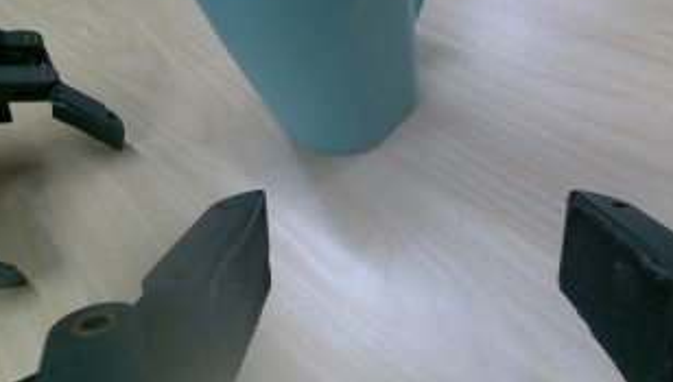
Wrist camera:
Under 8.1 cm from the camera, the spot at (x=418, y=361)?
no
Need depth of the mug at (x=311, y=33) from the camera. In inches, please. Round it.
Somewhere near 7 in.
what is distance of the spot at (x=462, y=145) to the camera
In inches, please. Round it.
That's 8 in.
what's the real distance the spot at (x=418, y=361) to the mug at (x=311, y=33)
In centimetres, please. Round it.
About 12 cm apart.
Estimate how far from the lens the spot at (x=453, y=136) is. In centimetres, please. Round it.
Close to 22 cm.
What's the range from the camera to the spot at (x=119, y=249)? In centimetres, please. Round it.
Somewhere near 23 cm.
